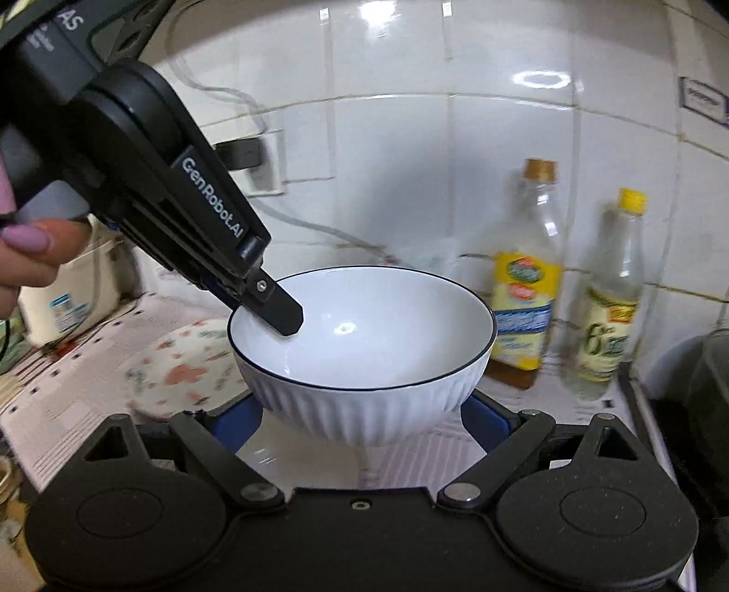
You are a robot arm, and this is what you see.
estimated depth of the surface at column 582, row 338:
338 millimeters.
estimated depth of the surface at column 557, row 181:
346 millimeters.
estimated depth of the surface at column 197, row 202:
104 millimeters.
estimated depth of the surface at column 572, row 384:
358 millimeters.
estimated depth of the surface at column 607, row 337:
309 millimeters.
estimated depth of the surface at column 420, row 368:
161 millimeters.
